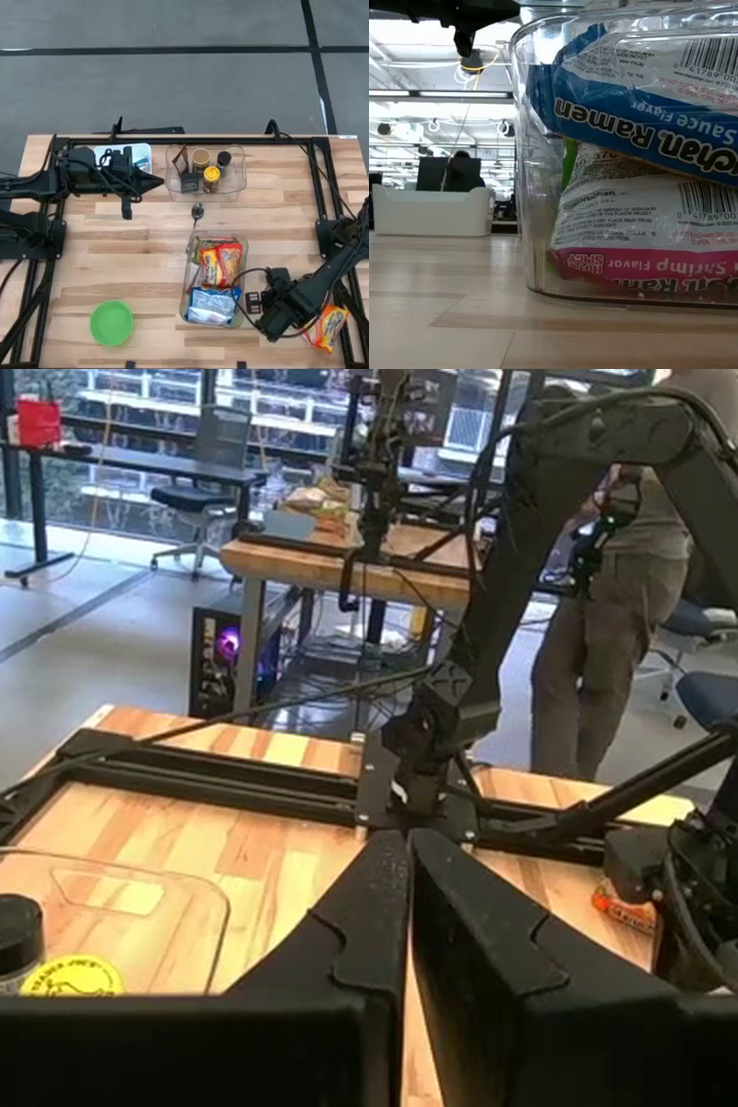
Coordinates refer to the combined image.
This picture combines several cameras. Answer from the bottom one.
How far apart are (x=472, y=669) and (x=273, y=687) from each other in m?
2.040

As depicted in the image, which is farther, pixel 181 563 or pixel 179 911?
pixel 181 563

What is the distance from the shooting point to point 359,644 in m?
3.090

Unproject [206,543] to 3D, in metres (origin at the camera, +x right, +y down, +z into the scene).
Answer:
(-1.116, -1.323, 4.519)

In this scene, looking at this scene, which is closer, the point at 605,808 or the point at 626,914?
the point at 626,914

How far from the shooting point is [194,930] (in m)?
0.520

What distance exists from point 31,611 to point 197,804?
345.1 cm

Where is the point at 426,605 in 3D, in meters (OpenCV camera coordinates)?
(0.158, -0.360, 1.820)

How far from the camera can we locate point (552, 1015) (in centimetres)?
5.3

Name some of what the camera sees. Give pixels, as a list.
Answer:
- person (636,595)

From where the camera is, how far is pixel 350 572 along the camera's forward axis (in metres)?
1.810

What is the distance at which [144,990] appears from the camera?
459mm

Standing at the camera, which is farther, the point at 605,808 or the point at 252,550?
the point at 252,550

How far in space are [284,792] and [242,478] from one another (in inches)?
135.89

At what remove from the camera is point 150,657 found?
3.286 meters

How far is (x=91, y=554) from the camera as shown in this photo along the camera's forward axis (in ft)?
15.335

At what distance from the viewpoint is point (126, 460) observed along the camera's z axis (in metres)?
3.859

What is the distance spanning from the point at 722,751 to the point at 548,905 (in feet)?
0.707
